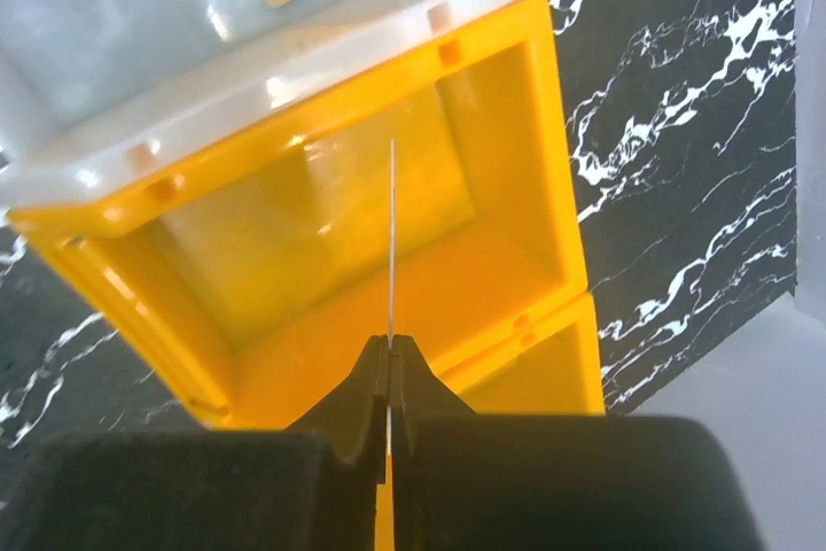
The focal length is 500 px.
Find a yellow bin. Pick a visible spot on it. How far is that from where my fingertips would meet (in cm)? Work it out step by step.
Where the fingertips would meet: pixel (391, 344), depth ≈ 14.9 cm
Yellow bin: pixel (216, 232), depth ≈ 21.9 cm
Forward = object depth − fingertip depth = 21.9 − 14.9 = 7.0 cm
Right of the fingertips ≈ -7.8 cm
Down from the fingertips ≈ -4.0 cm
Distance = √(forward² + right² + down²) = √(7.0² + (-7.8)² + (-4.0)²) = 11.2 cm
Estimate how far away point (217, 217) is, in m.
0.217
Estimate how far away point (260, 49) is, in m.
0.166
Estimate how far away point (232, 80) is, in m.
0.134
